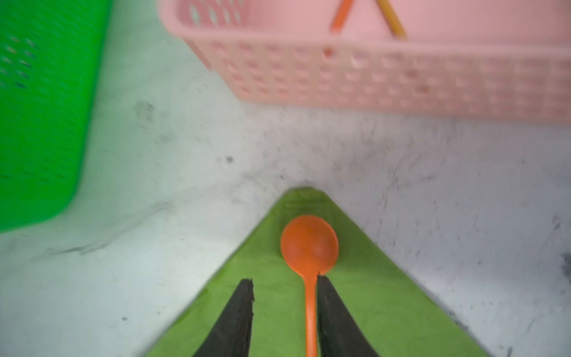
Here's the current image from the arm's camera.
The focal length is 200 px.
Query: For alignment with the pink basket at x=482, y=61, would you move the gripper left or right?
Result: right
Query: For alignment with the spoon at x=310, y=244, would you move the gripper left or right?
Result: right
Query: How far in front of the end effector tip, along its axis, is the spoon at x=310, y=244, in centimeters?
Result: 4 cm
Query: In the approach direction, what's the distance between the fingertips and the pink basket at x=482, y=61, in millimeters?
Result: 39 mm
